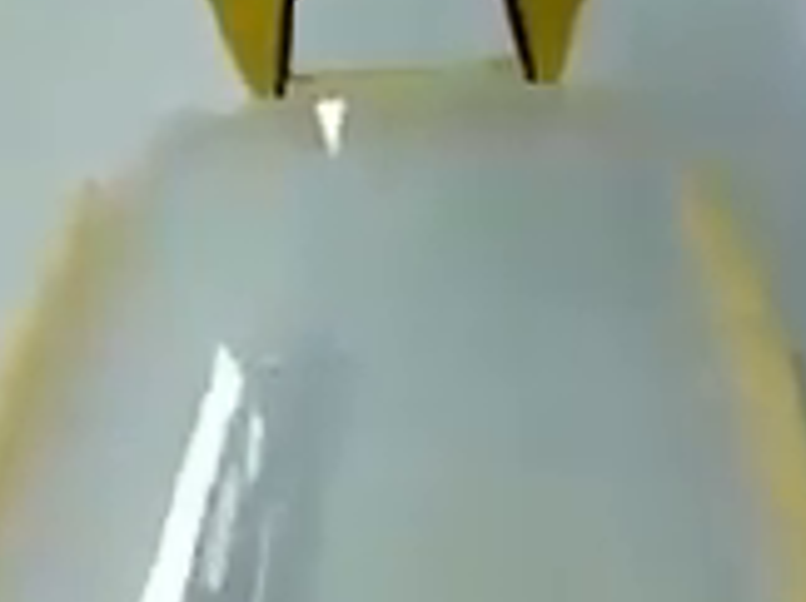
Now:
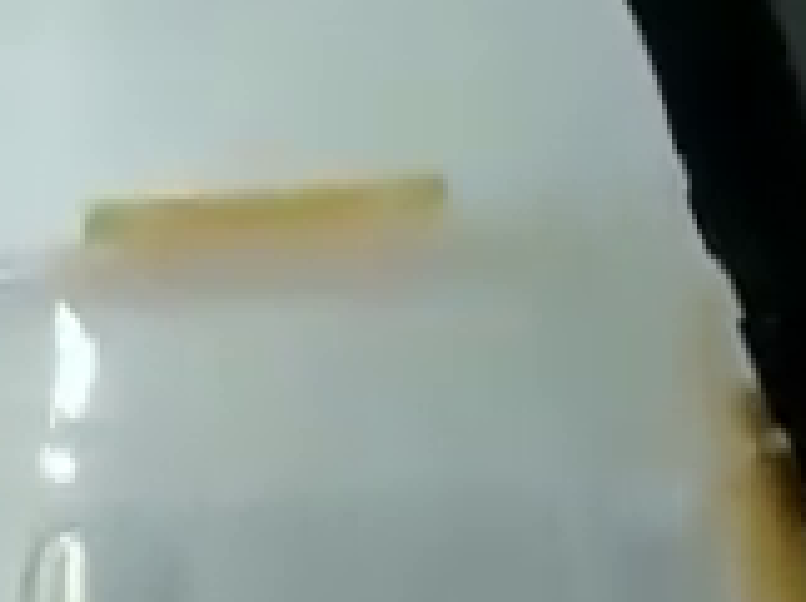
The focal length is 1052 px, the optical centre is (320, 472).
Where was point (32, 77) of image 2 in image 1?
hidden
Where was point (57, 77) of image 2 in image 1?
hidden
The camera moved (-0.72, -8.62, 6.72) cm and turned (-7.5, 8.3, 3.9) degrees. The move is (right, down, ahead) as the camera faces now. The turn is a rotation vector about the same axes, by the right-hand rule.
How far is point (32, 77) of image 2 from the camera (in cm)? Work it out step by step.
In image 1: hidden, so can't triangulate
Depth by eye ≈ 33.1 cm
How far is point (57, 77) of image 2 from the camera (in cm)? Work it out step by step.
In image 1: hidden, so can't triangulate
Depth by eye ≈ 33.0 cm
